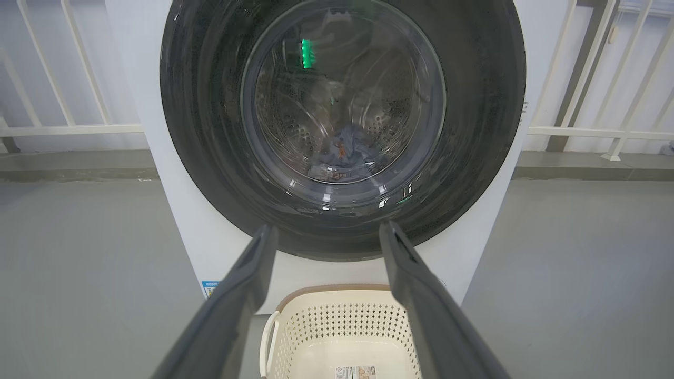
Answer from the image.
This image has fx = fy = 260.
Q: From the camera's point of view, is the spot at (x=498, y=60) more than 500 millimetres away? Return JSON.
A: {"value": false}
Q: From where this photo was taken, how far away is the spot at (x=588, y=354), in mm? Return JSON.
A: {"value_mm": 486}
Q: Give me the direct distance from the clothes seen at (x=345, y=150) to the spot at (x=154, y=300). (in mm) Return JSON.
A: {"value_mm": 602}
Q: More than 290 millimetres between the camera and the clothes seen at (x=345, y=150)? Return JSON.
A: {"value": true}
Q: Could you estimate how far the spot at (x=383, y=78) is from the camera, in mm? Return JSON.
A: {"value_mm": 363}
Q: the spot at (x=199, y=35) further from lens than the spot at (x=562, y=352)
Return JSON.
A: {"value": false}
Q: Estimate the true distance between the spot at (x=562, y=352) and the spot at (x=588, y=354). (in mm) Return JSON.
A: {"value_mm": 55}
